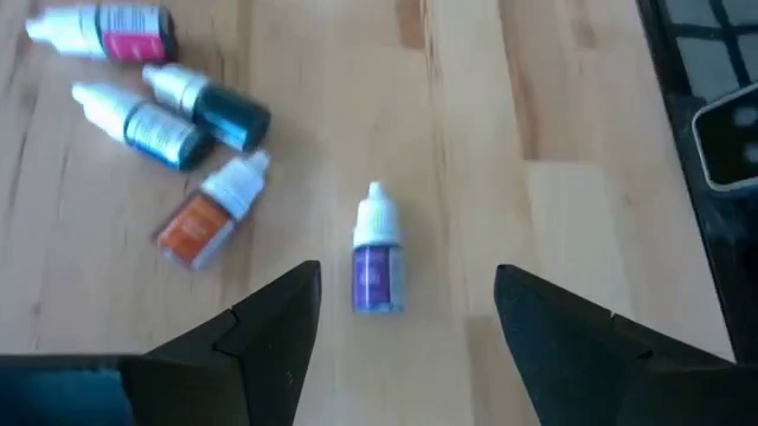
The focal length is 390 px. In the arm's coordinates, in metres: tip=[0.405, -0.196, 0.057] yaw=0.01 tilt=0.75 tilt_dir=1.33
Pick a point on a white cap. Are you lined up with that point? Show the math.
White cap: pixel (377, 221)
Where the gripper would land if lowered straight down: (392, 298)
Gap right in the image ~ -0.007 m
Gap up in the image ~ 0.027 m
Image right, in the arm's axes = (cos(yaw), sin(yaw)) = (cos(0.01), sin(0.01)) = (1.000, 0.010)
Image up, in the arm's axes = (-sin(yaw), cos(yaw)) = (-0.010, 1.000)
Move = gap right * image right + gap up * image up = -0.007 * (1.000, 0.010) + 0.027 * (-0.010, 1.000) = (-0.007, 0.027) m
Target = tip + move = (0.405, -0.196) + (-0.007, 0.027) = (0.398, -0.169) m
Distance to move = sqrt((-0.007)**2 + 0.027**2) = 0.028 m
Lined up (within 0.02 m)? 0.028 >= 0.02, so no
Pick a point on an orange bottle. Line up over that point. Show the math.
Orange bottle: pixel (207, 215)
Where the gripper would land if lowered straight down: (392, 298)
Gap right in the image ~ -0.065 m
Gap up in the image ~ 0.026 m
Image right, in the arm's axes = (cos(yaw), sin(yaw)) = (cos(0.01), sin(0.01)) = (1.000, 0.010)
Image up, in the arm's axes = (-sin(yaw), cos(yaw)) = (-0.010, 1.000)
Move = gap right * image right + gap up * image up = -0.065 * (1.000, 0.010) + 0.026 * (-0.010, 1.000) = (-0.065, 0.025) m
Target = tip + move = (0.405, -0.196) + (-0.065, 0.025) = (0.340, -0.171) m
Distance to move = sqrt((-0.065)**2 + 0.025**2) = 0.070 m
Lined up to begin with (within 0.02 m)? 0.070 >= 0.02, so no
